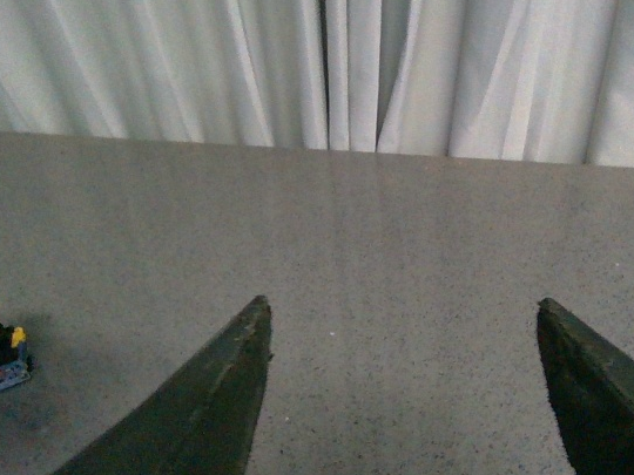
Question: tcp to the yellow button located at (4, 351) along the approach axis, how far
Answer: 16.9 centimetres.

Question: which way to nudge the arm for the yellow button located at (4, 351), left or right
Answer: Left.

